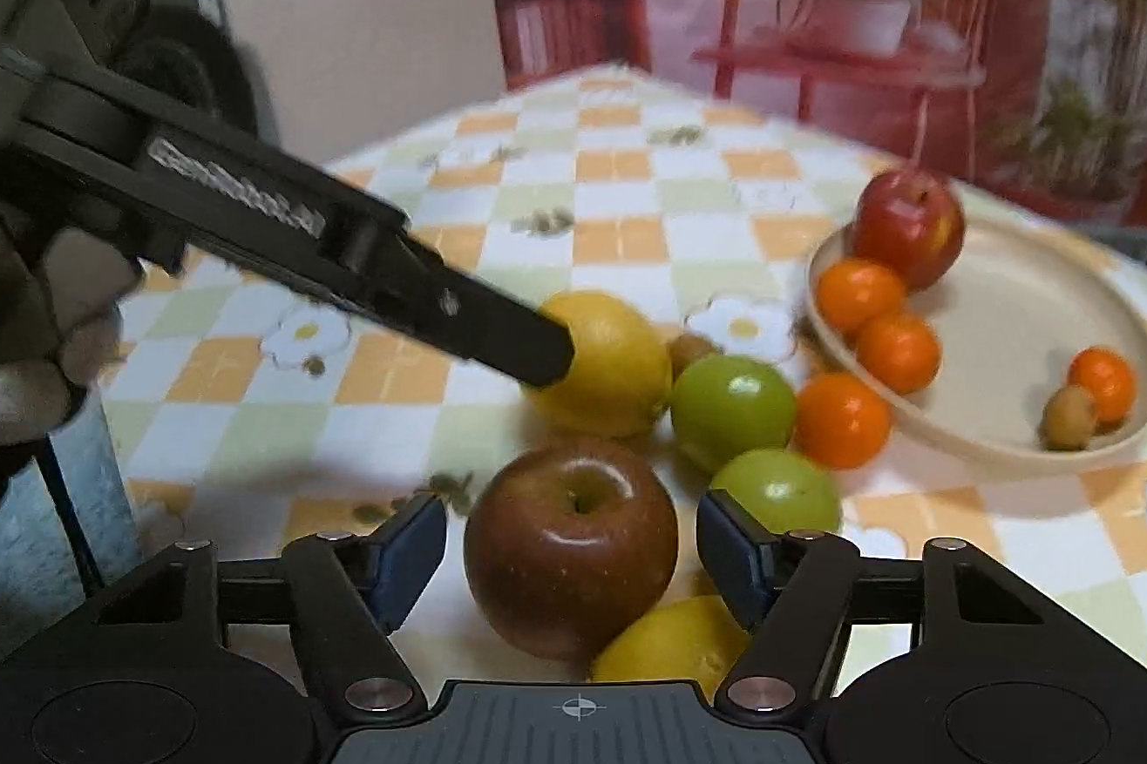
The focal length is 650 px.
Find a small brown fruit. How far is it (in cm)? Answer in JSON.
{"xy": [1068, 420], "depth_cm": 21.1}
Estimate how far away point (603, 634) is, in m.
0.161
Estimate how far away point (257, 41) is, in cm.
116.1
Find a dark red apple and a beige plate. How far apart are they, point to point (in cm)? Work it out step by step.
Dark red apple: at (574, 530), depth ≈ 16.4 cm
Beige plate: at (1015, 306), depth ≈ 29.6 cm
Gap in the image plane ≈ 25.3 cm
Depth gap = 29.6 − 16.4 = 13.2 cm
Total distance = √(gap in the image plane² + depth gap²) = √(25.3² + 13.2²) = 28.5 cm
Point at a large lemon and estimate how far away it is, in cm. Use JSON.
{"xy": [613, 393], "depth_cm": 23.6}
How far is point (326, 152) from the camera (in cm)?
133.8
